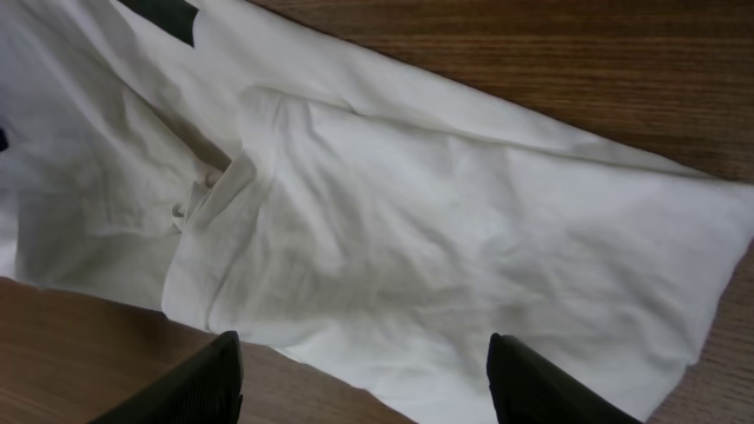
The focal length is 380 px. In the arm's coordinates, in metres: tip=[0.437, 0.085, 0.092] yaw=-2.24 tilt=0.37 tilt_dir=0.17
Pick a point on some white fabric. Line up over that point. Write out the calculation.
White fabric: at (417, 219)
Where the gripper would land: (430, 246)
Offset right in the picture ≈ -0.006 m
Offset up in the picture ≈ 0.013 m
Picture right, in the arm's axes = (cos(yaw), sin(yaw)) = (cos(-2.24), sin(-2.24)) = (-0.620, -0.784)
Picture up, in the arm's axes = (-sin(yaw), cos(yaw)) = (0.784, -0.620)
Move = offset right × picture right + offset up × picture up = -0.006 × (-0.620, -0.784) + 0.013 × (0.784, -0.620) = (0.014, -0.003) m
New position = tip + move = (0.437, 0.085) + (0.014, -0.003) = (0.451, 0.082) m
Length of the move = √(0.014² + (-0.003)²) = 0.014 m
Lined up before moving (within 0.02 m)? 0.014 < 0.02, so yes
